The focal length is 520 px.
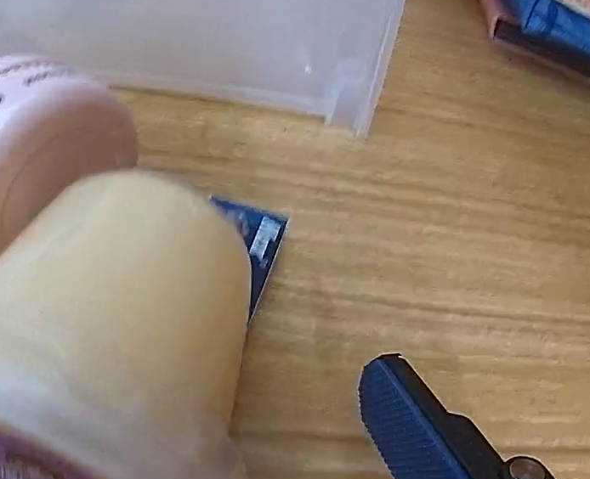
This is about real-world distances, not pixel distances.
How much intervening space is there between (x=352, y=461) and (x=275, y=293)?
5.5cm

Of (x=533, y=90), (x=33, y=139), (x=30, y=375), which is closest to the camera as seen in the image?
(x=30, y=375)

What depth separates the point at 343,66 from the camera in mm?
199

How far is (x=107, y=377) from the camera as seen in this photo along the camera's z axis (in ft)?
0.211

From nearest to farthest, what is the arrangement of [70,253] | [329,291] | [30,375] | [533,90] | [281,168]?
1. [30,375]
2. [70,253]
3. [329,291]
4. [281,168]
5. [533,90]

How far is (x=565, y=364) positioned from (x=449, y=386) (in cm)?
5.0

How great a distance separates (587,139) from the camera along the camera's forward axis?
26.4 cm

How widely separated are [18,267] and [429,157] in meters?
0.180

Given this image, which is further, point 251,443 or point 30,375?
point 251,443

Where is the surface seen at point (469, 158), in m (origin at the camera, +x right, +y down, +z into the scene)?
(0.079, -0.034, 0.224)

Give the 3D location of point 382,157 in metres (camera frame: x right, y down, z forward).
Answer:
(0.036, -0.032, 0.212)

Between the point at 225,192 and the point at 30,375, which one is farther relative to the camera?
the point at 225,192

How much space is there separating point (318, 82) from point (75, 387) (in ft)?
0.563

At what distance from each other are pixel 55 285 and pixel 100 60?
0.158m

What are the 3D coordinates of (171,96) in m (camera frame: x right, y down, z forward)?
(-0.051, -0.061, 0.214)

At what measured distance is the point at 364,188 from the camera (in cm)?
19.6

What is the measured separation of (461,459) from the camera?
0.079m

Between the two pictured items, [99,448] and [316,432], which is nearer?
[99,448]

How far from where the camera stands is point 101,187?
9.5 cm

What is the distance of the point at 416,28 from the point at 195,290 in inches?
10.86

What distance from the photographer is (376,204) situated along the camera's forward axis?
192 mm

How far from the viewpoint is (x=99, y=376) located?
6.3 cm

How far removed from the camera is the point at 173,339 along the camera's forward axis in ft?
0.256
